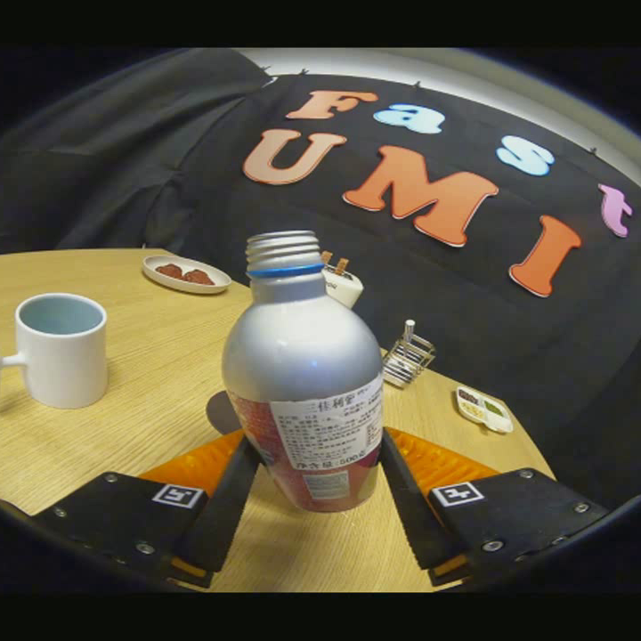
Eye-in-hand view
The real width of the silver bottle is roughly 0.059 m.
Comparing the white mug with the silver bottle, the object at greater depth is the white mug.
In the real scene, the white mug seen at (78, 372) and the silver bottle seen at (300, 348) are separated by 0.218 m, point to point.
